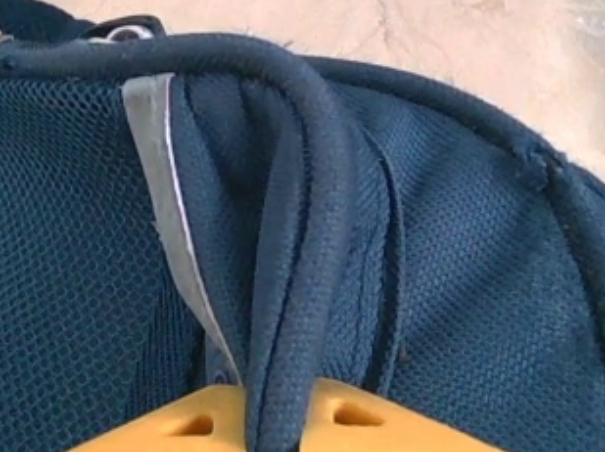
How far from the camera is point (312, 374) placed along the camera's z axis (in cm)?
7.7

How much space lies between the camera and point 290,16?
0.41 meters

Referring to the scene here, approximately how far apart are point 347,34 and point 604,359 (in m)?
0.34

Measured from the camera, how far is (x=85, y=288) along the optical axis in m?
0.13

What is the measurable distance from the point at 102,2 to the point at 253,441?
353 millimetres

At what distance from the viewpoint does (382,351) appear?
9.9 cm

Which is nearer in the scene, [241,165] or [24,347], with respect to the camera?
[241,165]

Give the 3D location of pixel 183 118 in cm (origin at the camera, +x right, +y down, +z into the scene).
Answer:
(-1.7, -1.5, 10.4)

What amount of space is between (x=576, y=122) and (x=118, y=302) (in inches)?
13.88

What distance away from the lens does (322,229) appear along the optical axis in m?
0.08

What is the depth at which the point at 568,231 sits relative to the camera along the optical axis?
10.7 centimetres

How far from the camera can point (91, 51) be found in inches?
4.88

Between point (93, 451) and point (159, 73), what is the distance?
56 millimetres

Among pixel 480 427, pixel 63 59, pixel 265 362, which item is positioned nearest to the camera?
pixel 265 362

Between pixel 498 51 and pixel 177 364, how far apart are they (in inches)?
14.35

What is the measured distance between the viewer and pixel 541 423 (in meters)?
0.10

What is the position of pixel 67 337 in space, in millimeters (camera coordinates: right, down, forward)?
(-40, 19, 130)

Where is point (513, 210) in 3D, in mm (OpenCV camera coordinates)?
(30, -2, 110)

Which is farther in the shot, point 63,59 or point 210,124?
point 63,59

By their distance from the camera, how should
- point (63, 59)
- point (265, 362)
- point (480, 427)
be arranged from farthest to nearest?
point (63, 59), point (480, 427), point (265, 362)

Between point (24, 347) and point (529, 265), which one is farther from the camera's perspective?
point (24, 347)

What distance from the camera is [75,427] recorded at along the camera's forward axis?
0.13 meters
